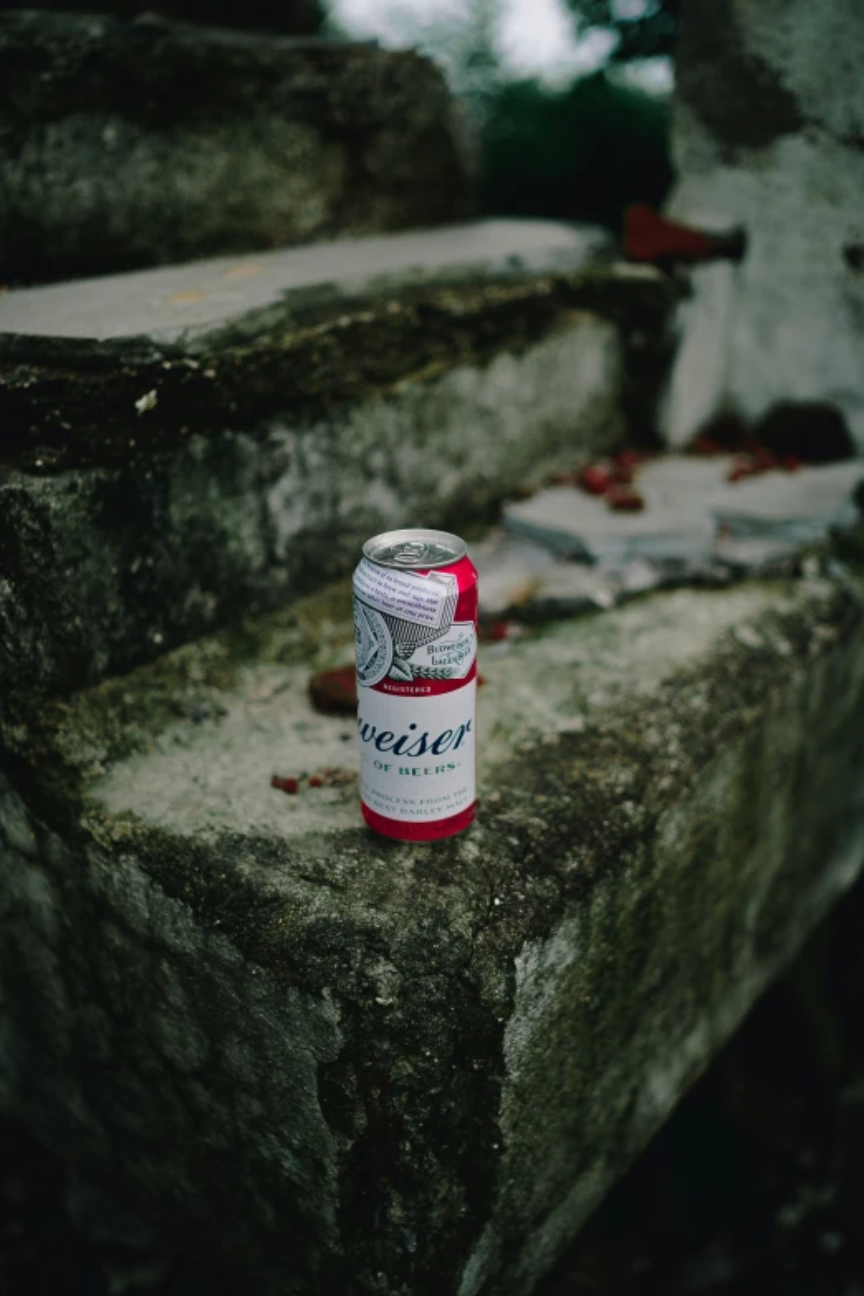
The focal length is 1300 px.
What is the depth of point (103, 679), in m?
0.800
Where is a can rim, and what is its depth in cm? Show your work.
Position in the image: (416, 538)
Endpoints: (363, 548), (467, 547)
Size in pixels = sqrt((467 - 363)^2 + (548 - 547)^2) = 104 px
Physical size: about 5.7 cm
Distance = focal length * physical size / size in pixels = 1300 * 5.7 / 104 = 71.2 cm
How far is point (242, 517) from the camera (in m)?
0.862
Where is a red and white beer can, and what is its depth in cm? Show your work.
Position in the image: (417, 682)
Endpoints: (414, 530), (417, 838)
Size in pixels = sqrt((417 - 414)^2 + (838 - 530)^2) = 308 px
Physical size: about 16.1 cm
Distance = focal length * physical size / size in pixels = 1300 * 16.1 / 308 = 68.0 cm
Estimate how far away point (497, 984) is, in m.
0.663
